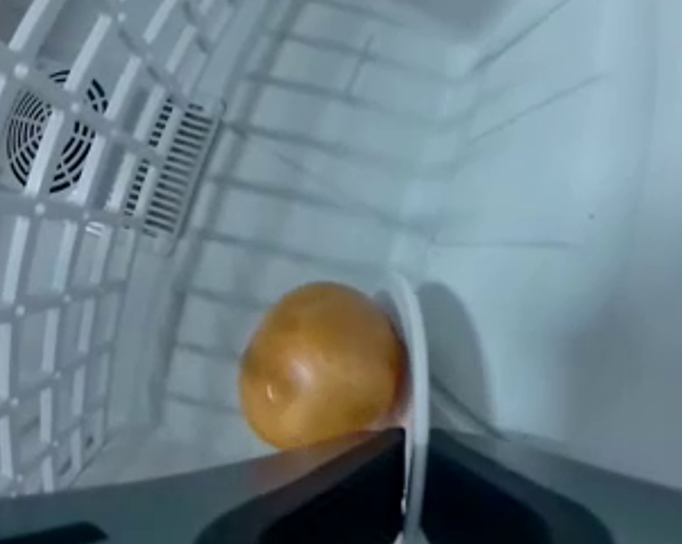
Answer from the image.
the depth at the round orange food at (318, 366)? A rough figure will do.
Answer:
12 centimetres.
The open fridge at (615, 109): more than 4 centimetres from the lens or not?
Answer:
Yep.
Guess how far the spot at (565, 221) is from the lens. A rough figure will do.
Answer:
9 centimetres.
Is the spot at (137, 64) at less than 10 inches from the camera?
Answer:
Yep.
